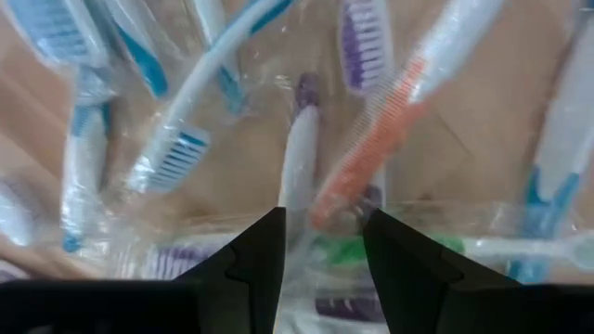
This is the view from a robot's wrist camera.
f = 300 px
[INFO] lateral correction for the purple-bristled brush near column 366, row 44 (centimeters; count right as positive): 1
[INFO] gripper-frame vertical shift to the purple-bristled brush near column 366, row 44 (centimeters; positive means down): -6
